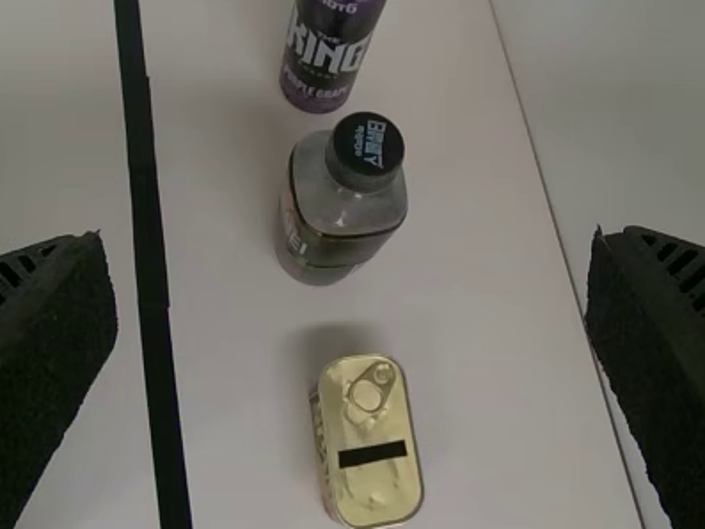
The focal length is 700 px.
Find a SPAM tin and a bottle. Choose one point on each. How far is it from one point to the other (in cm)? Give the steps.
SPAM tin: pixel (370, 448), depth ≈ 42.0 cm
Bottle: pixel (343, 208), depth ≈ 38.1 cm
Offset in the image plane ≈ 14.5 cm
Depth offset = 42.0 − 38.1 = 3.9 cm
Straight-line distance = √(offset in the image plane² + depth offset²) = √(14.5² + 3.9²) = 15.0 cm
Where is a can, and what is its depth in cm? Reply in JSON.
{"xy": [334, 20], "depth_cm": 44.2}
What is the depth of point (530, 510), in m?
0.476
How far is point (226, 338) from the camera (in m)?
0.466
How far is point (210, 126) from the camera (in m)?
0.519
